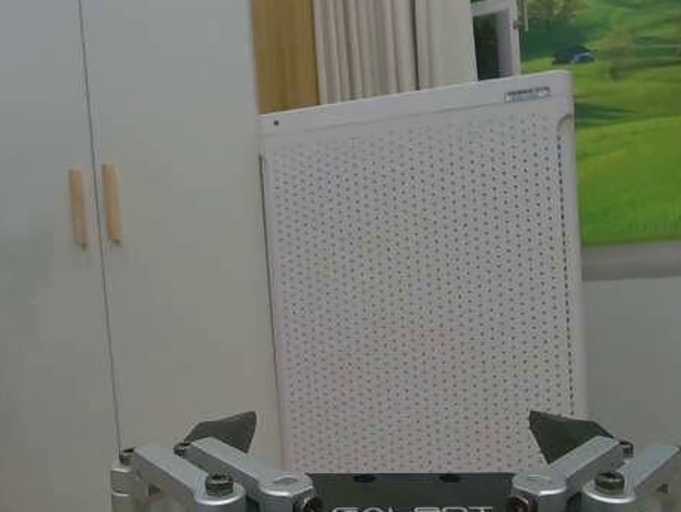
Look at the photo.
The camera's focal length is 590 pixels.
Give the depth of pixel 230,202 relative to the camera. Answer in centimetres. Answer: Close to 114.9 cm.
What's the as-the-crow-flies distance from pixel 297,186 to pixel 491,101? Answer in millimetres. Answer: 363 mm
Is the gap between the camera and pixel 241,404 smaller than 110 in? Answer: yes
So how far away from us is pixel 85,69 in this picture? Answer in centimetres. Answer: I'd estimate 125.5 cm.
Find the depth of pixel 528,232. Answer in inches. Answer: 36.6 in or so.
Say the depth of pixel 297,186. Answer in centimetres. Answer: 106.0 cm, roughly.
